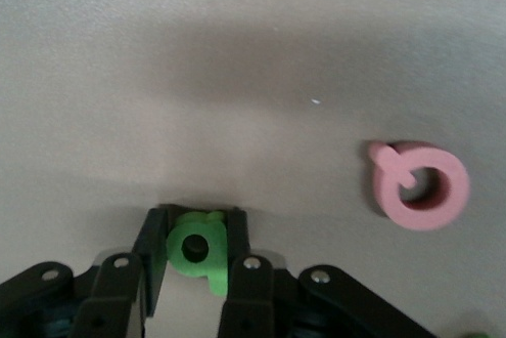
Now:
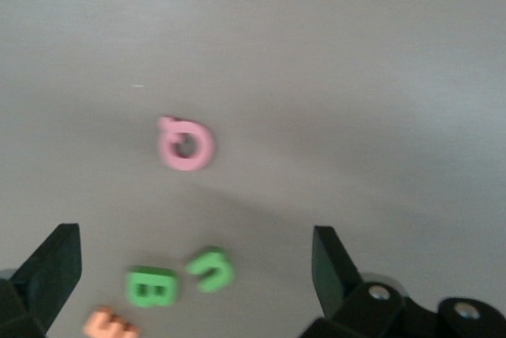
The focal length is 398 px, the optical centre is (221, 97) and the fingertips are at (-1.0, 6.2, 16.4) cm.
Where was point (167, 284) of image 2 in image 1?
out of view
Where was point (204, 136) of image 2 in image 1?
[456, 169]
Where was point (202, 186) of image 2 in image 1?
[458, 257]
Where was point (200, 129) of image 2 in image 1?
[448, 158]
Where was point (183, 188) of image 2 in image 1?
[424, 263]
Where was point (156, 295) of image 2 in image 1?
out of view
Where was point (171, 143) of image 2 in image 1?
[400, 190]
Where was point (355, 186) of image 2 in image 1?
out of view
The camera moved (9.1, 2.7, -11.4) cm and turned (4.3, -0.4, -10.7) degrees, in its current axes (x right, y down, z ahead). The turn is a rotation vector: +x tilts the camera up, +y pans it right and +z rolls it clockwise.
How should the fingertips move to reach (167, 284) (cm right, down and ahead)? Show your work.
Same point in image 1: out of view, so can't triangulate
Depth by eye ≈ 26.7 cm
Right of the camera = (x - centre x) · depth / focal length = (167 - 221) · 26.7 / 398 = -3.6 cm
Down from the camera = (y - centre y) · depth / focal length = (284 - 97) · 26.7 / 398 = 12.5 cm
Offset = (right, down, depth) - fingertips = (-3.6, 12.5, 26.7) - (-1.0, 6.2, 16.4) = (-2.6, 6.3, 10.3) cm
Is that point where the fingertips would close? no
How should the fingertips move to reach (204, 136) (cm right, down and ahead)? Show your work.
Same point in image 1: (456, 169)
Lens distortion: small
With the camera's turn undone = (456, 169) rotated by (-4.3, 0.4, 10.7) degrees = (444, 245)
Shift in x = 444 - 204 = 240 px
Pixels from centre = 444 - 221 = 223 px
Depth = (focal length · move right - pixels from centre · move ahead) / shift = (398 · 9.1 - 223 · (-11.4)) / 240 = (3621.8 - (-2542.2)) / 240 = 6164 / 240 = 25.7 cm
Right of the camera = (x - centre x) · depth / focal length = (204 - 221) · 25.7 / 398 = -1.1 cm
Down from the camera = (y - centre y) · depth / focal length = (136 - 97) · 25.7 / 398 = 2.5 cm
Offset = (right, down, depth) - fingertips = (-1.1, 2.5, 25.7) - (-1.0, 6.2, 16.4) = (-0.1, -3.7, 9.3) cm
Is that point where the fingertips would close? no
